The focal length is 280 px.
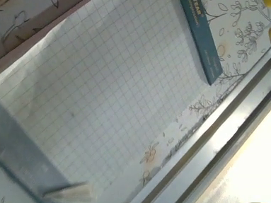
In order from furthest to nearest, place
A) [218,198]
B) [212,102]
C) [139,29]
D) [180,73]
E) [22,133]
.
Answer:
[218,198] > [212,102] > [180,73] > [139,29] > [22,133]

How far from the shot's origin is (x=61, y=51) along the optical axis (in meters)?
0.126

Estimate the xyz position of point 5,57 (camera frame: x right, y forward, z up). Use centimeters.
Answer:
(-5.9, 12.1, 2.0)

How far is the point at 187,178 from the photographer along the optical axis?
0.226 m

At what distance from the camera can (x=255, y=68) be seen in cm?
25.3

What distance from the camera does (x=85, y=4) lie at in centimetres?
13.0

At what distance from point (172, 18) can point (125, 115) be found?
0.204 ft

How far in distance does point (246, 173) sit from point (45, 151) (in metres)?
0.221

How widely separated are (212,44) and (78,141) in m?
0.108

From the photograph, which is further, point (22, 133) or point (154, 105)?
point (154, 105)

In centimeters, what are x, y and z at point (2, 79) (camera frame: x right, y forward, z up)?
(-5.5, 10.9, 0.9)

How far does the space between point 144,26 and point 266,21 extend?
0.144 metres

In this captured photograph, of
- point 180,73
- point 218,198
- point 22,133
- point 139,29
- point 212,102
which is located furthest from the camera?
point 218,198

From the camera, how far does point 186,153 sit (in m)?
0.218

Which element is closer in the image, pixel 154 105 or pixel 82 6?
pixel 82 6

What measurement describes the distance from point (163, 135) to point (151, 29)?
0.253 ft

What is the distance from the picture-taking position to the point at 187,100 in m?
0.187

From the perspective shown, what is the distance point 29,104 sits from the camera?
0.121 meters

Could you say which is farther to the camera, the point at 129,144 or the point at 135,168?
the point at 135,168

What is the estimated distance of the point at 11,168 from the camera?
0.118 m

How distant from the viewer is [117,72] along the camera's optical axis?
14.8 centimetres

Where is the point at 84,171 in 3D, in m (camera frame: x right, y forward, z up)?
(-0.028, 0.146, -0.038)
